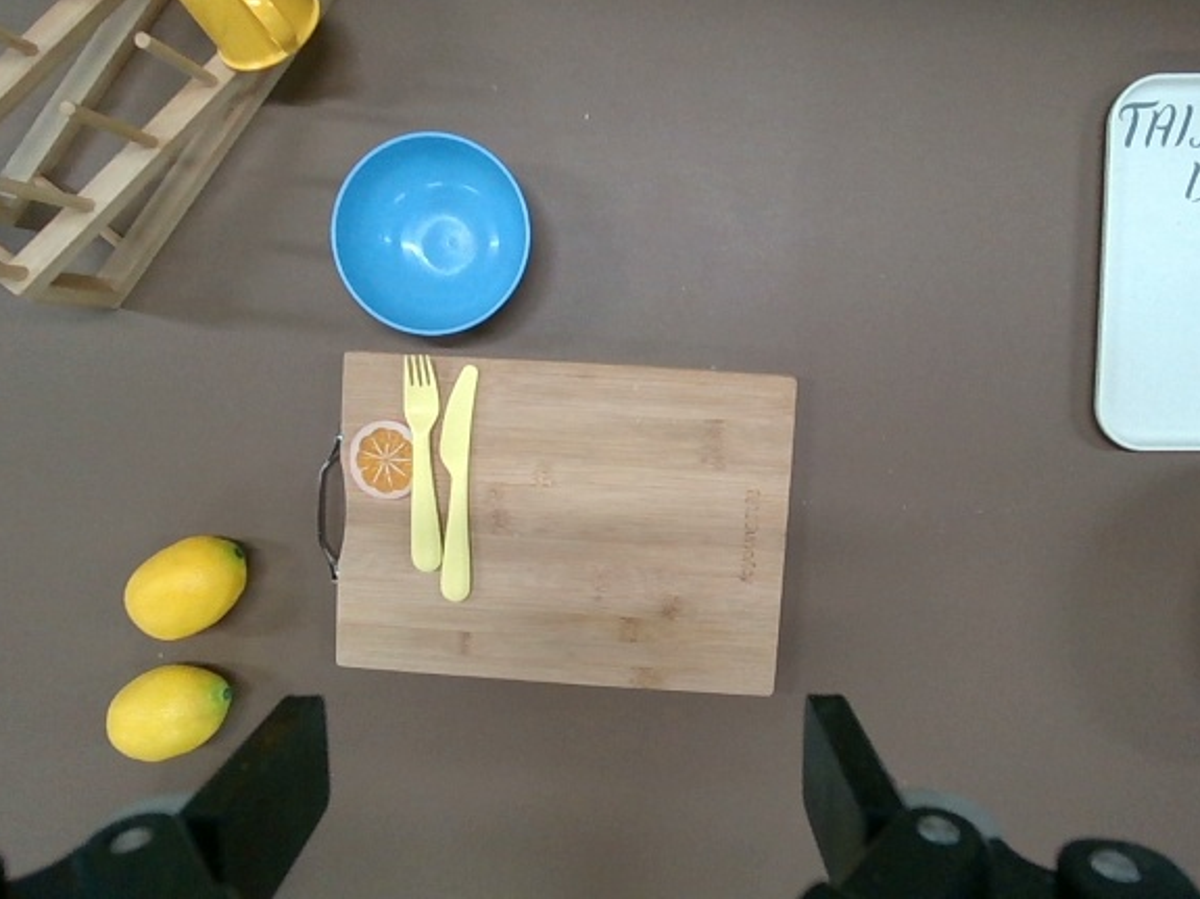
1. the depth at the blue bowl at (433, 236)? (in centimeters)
It's 57.4 cm away.
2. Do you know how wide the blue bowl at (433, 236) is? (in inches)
I'd put it at 5.2 in.
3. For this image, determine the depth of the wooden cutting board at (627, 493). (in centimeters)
Close to 58.7 cm.
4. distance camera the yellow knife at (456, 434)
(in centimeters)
Approximately 58.3 cm.
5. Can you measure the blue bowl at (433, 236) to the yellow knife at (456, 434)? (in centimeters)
Roughly 14.2 cm in a straight line.
